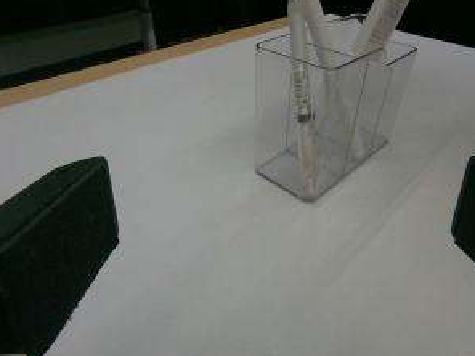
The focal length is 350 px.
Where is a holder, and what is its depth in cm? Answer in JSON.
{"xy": [355, 84], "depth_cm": 22.1}
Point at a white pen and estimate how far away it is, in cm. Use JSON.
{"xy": [299, 36], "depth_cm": 23.5}
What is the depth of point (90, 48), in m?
1.668
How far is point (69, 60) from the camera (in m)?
1.626
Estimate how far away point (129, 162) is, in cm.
29.6
